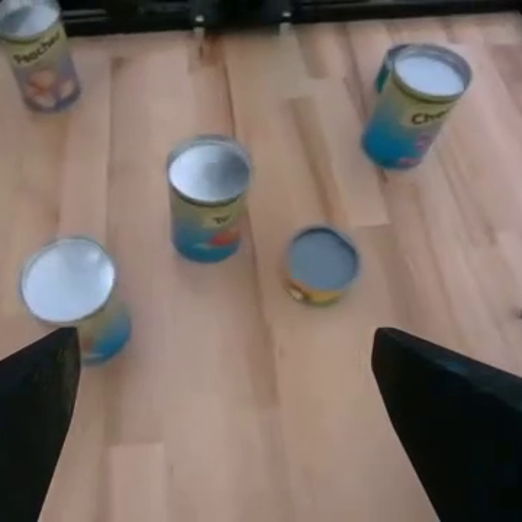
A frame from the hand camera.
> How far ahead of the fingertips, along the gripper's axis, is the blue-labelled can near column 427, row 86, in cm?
34.2 cm
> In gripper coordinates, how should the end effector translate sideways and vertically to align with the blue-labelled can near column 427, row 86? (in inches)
right by 7.6 in / up by 2.3 in
